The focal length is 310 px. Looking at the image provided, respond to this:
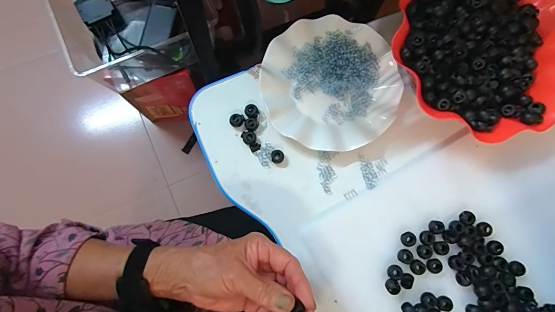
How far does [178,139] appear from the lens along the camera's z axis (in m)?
1.078

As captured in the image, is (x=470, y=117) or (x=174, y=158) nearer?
(x=470, y=117)

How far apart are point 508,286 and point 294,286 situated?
0.276 metres

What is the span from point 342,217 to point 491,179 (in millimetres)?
200

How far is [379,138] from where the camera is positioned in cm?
42.6

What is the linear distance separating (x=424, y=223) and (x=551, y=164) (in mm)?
192

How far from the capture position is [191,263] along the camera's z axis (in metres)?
0.301

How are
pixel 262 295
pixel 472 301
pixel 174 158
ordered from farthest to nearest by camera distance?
pixel 174 158 > pixel 472 301 > pixel 262 295

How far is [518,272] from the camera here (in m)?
0.384

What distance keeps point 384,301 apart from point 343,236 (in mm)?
88

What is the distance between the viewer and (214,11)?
0.613m

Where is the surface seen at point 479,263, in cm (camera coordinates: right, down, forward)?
(24.6, 13.1, 38.2)

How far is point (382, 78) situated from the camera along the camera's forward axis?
0.427 metres

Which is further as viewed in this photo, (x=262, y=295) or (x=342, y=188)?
(x=342, y=188)

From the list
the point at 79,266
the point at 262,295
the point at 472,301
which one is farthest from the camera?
the point at 472,301

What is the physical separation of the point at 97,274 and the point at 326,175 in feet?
0.917

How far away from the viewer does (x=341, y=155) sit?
0.417m

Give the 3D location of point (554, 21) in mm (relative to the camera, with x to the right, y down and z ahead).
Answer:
(349, -169, 396)

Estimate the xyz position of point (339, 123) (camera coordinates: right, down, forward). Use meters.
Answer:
(0.084, -0.044, 0.422)

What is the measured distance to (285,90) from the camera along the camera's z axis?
42.3cm

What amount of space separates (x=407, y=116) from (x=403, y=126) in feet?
0.052

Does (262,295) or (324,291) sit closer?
(262,295)

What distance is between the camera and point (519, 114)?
1.266 feet
